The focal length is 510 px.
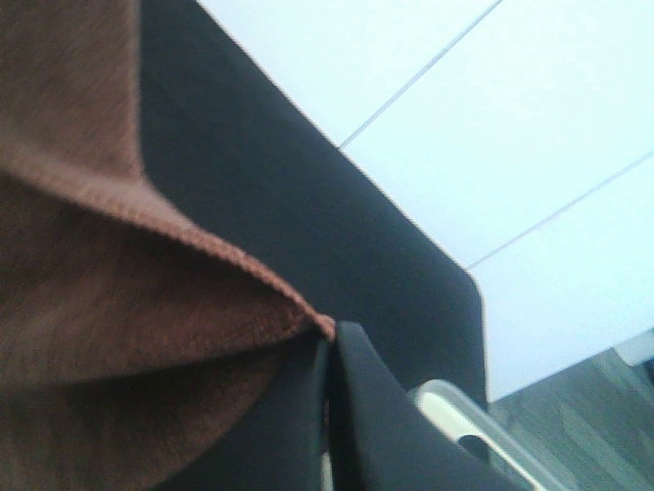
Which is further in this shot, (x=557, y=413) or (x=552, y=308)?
(x=557, y=413)

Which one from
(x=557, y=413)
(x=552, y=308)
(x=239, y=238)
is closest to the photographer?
(x=239, y=238)

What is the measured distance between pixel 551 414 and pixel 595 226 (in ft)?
5.475

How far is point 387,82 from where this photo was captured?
2.526 feet

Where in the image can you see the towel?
[124, 286]

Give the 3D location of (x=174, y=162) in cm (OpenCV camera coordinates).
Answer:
(-15.8, -6.8, 53.0)

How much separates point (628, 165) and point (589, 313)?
0.387 meters

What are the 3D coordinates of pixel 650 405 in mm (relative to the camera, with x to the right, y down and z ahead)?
(1964, 1081, 3136)

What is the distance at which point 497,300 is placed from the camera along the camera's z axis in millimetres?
1061

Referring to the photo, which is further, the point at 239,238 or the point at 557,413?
the point at 557,413

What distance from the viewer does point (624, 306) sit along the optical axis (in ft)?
3.398

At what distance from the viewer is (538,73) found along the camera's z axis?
0.731m

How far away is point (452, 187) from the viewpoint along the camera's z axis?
87.7cm

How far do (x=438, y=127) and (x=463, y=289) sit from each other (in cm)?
25.4

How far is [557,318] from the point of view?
1087mm

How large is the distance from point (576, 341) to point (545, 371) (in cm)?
12.9

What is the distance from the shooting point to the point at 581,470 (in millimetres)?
2188

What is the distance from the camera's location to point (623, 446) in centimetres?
258.5
